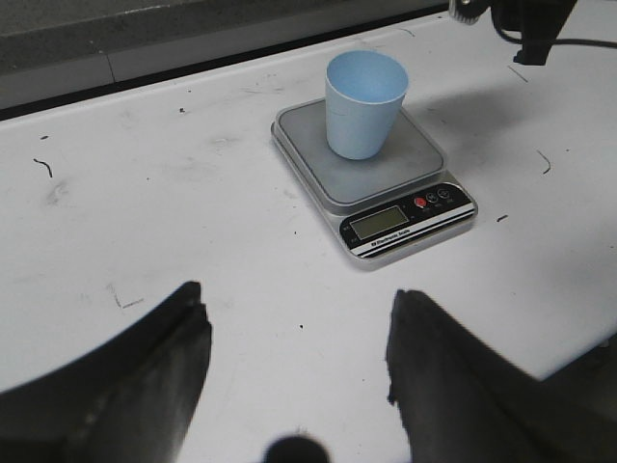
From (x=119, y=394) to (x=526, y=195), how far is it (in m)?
0.51

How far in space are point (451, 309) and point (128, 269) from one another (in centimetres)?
28.8

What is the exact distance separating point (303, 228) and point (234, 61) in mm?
282

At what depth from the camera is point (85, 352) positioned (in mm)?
374

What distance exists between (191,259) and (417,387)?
0.35 meters

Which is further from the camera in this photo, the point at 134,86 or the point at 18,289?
the point at 134,86

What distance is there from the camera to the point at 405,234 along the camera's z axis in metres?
0.44

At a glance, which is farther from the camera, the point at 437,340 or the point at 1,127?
the point at 1,127

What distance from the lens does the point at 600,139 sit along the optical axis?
57.2cm

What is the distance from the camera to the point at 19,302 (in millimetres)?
396

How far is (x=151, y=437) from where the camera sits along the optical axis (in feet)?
0.27

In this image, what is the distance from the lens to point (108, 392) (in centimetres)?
6.9

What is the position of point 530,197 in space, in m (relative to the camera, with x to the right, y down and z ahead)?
(0.236, -0.014, 0.508)

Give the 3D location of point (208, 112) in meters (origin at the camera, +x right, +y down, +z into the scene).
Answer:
(-0.118, -0.115, 0.557)

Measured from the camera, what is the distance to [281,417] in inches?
13.92

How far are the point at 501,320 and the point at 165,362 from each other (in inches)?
15.20

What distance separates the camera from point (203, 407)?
1.160ft

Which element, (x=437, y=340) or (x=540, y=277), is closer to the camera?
(x=437, y=340)

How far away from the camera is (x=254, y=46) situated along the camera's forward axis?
62.0cm

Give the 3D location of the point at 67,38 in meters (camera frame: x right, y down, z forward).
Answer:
(-0.249, -0.176, 0.489)

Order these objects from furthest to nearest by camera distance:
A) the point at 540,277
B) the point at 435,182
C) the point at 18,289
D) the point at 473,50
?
the point at 473,50 > the point at 435,182 > the point at 540,277 > the point at 18,289

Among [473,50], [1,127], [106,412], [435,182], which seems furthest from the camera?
[473,50]

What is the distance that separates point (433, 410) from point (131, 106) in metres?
0.54
